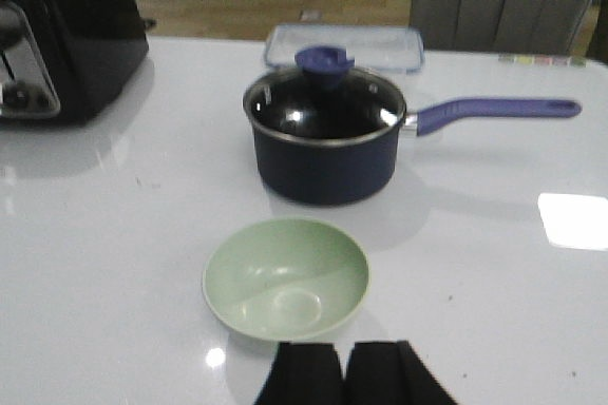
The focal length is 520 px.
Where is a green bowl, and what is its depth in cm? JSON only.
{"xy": [287, 280], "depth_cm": 49.1}
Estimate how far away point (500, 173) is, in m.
0.61
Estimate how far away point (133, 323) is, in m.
0.45
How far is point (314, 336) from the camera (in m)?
0.39
